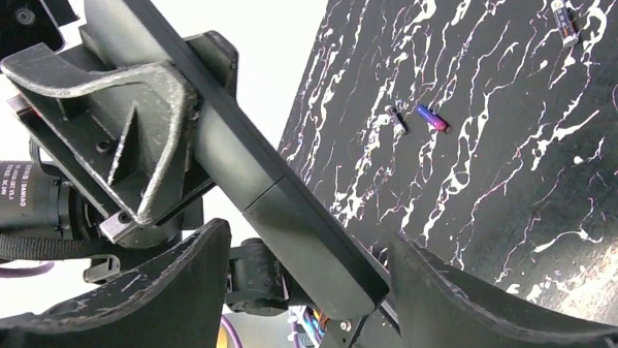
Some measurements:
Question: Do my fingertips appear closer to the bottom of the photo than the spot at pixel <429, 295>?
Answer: no

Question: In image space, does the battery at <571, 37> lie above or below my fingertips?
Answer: above

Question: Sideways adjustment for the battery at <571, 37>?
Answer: 21.0 centimetres to the right

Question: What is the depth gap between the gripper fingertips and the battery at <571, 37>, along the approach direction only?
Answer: ~21.6 centimetres

